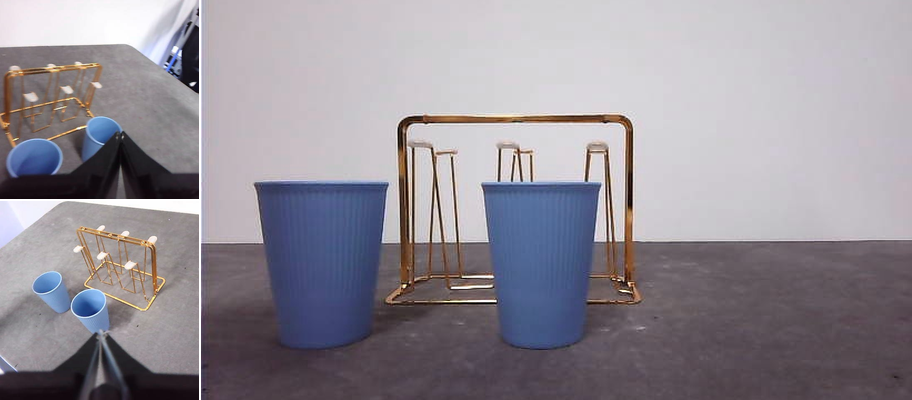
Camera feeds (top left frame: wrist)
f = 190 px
[INFO] alignment offset from the gripper axis to the cups at (x=34, y=156): Left by 6.3 inches; down by 6.0 inches
[INFO] forward distance from fingertips along the tool axis to the cups at (x=34, y=156): 7.0 inches
